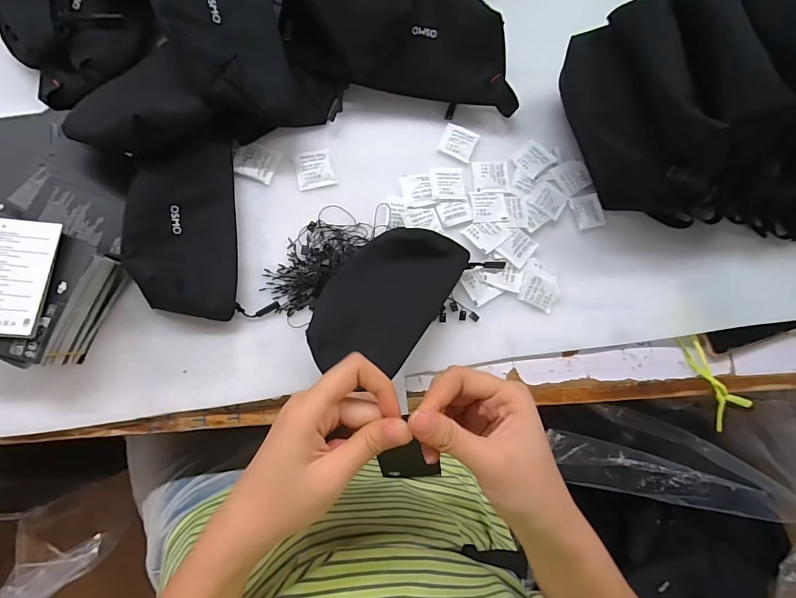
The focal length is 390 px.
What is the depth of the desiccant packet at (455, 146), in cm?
44.7
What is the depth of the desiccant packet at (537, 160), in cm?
44.9
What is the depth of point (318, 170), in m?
0.416
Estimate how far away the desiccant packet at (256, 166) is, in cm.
41.1
